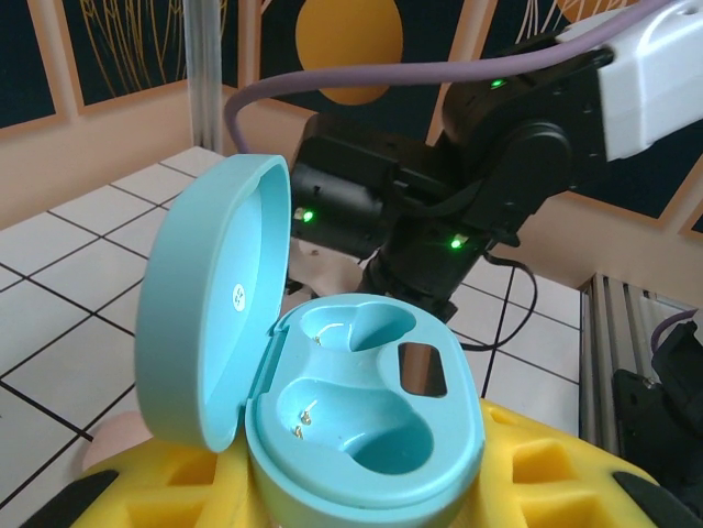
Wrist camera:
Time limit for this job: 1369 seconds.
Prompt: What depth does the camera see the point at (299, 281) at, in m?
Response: 0.32 m.

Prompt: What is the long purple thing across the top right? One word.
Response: Cable

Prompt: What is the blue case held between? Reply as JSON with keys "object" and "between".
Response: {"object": "blue case", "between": "yellow gripper fingers"}

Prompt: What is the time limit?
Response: 1369 seconds

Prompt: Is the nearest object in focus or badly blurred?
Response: Mostly in focus

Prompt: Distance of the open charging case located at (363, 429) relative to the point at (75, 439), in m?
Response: 0.37 m.

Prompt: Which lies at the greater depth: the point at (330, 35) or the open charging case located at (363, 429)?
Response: The point at (330, 35).

